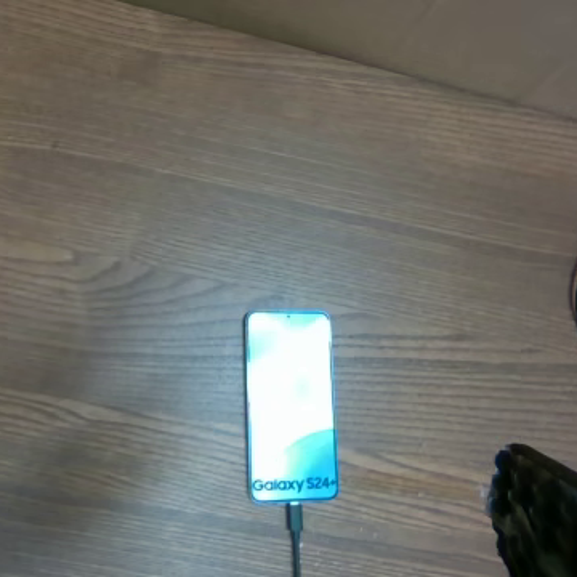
<question>Sanity check: how long is the phone really (cm)?</question>
<answer>15.6</answer>
<question>How wide must the gripper open to fit around the phone (cm)?</question>
<answer>7.5</answer>
